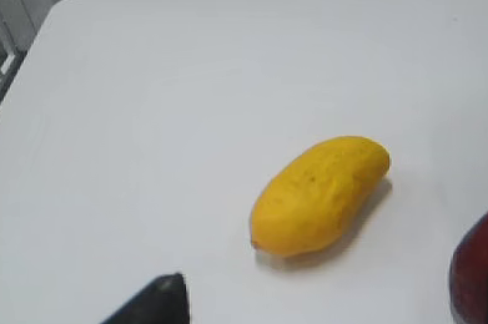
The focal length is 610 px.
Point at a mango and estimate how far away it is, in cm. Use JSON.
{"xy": [310, 204], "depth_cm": 41.7}
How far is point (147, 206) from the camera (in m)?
0.487
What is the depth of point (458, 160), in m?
0.491
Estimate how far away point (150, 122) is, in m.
0.557
